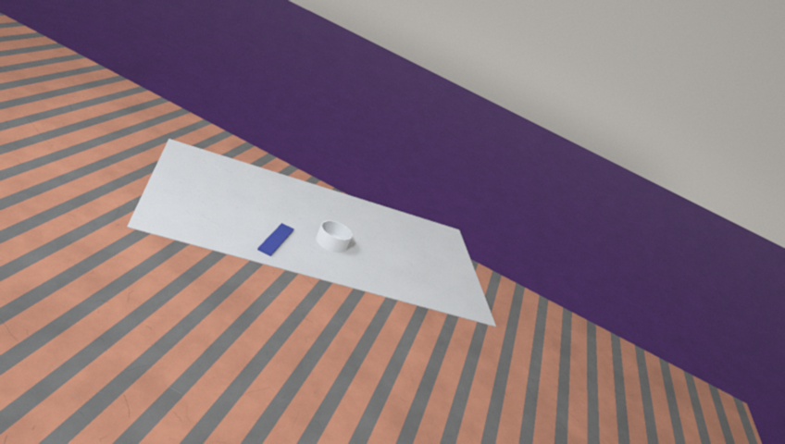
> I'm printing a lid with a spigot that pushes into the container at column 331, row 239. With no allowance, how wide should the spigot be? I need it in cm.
4.2 cm
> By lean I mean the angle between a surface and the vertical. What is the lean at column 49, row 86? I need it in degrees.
90°
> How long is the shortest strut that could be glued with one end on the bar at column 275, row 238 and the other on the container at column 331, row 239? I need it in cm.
3.3 cm
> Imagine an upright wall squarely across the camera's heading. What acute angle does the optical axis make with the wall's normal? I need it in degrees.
26°
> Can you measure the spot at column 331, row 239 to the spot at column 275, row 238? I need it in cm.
7.6 cm
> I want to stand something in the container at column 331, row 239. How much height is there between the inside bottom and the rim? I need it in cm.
2.0 cm
